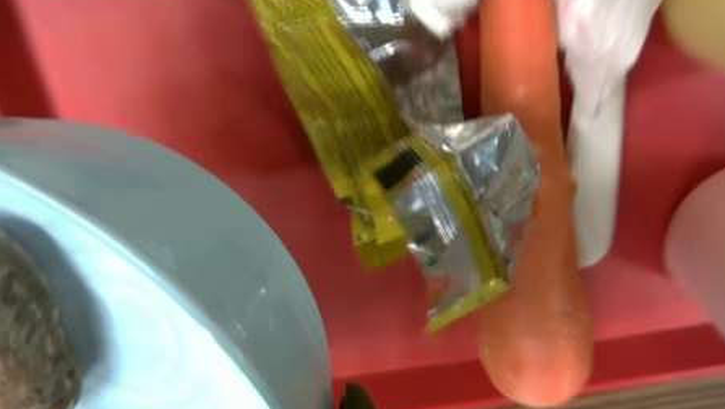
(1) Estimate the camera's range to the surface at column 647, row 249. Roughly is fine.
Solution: 0.21 m
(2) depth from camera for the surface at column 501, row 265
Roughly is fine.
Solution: 0.14 m
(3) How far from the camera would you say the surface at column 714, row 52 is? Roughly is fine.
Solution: 0.16 m
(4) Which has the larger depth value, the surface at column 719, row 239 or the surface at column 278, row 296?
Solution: the surface at column 719, row 239
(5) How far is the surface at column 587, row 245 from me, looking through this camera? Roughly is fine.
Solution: 0.19 m
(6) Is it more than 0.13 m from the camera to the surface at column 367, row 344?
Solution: yes
